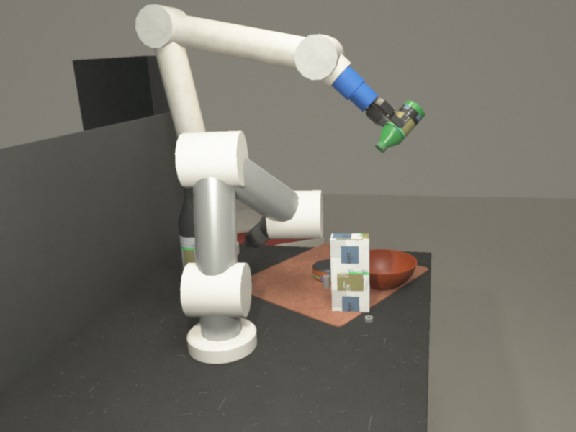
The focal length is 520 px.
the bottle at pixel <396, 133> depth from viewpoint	1.32 m
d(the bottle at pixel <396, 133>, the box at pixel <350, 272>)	0.40 m
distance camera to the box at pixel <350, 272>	1.16 m
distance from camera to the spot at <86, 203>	1.20 m
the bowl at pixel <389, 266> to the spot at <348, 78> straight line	0.50 m
